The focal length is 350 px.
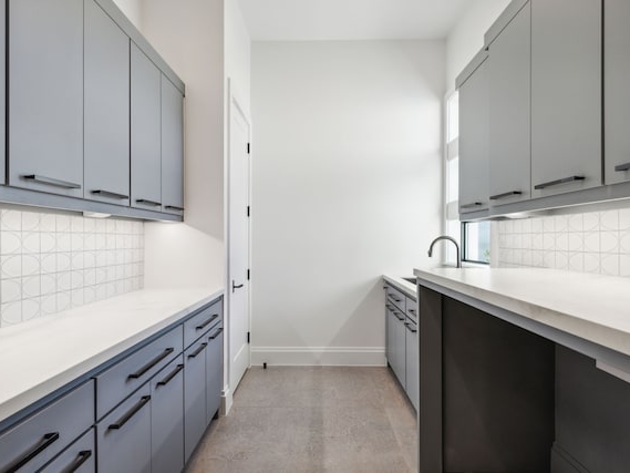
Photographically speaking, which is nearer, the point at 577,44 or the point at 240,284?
the point at 577,44

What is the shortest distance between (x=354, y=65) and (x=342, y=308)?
2468 millimetres

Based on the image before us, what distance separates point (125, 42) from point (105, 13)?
17 centimetres

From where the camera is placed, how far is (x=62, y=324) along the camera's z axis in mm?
1483

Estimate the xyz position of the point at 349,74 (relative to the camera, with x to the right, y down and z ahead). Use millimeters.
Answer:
(348, -1644, 3600)

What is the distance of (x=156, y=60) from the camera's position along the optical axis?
2.12 m

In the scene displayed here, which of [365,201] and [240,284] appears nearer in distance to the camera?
[240,284]

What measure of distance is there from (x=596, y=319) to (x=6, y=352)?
1.60 metres

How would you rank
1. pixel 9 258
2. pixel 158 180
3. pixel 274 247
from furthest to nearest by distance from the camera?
pixel 274 247, pixel 158 180, pixel 9 258

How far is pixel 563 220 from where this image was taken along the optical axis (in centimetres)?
195

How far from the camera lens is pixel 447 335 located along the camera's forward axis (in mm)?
1877

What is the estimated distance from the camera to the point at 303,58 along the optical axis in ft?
11.8

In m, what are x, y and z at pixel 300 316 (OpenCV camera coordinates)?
(-0.15, 0.81, 3.58)

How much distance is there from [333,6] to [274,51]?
782mm

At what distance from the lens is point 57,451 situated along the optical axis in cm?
91

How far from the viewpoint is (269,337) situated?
11.7 ft

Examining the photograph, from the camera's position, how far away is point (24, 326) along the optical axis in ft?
4.78

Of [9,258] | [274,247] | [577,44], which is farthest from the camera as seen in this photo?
[274,247]

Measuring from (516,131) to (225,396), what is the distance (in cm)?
246

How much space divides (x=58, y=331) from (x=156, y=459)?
652 mm

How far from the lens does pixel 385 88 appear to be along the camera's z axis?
359 cm

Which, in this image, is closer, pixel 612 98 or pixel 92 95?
pixel 612 98

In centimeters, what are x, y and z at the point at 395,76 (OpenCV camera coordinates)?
(82, -161, 358)
